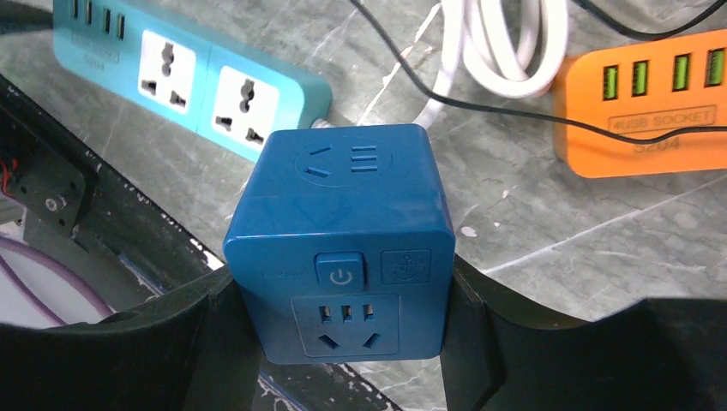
Which direction should the dark blue cube plug adapter located at 339,241 be pushed, toward the camera or away from the camera, so it ends up the same distance from the lens as the light blue power strip located at 198,77? -> Away from the camera.
If I want to set a napkin beside the light blue power strip located at 198,77 on the side away from the orange power strip located at 642,90, which side of the light blue power strip located at 198,77 is that in the image, left or right? -> Left.
Suppose the picture is spun 180°: on which side of the light blue power strip located at 198,77 does the dark blue cube plug adapter located at 339,241 land, left or right? -> Left.
Scanning the image right to left, which of the dark blue cube plug adapter located at 339,241 or the orange power strip located at 642,90 would the arm reach last? -> The dark blue cube plug adapter.
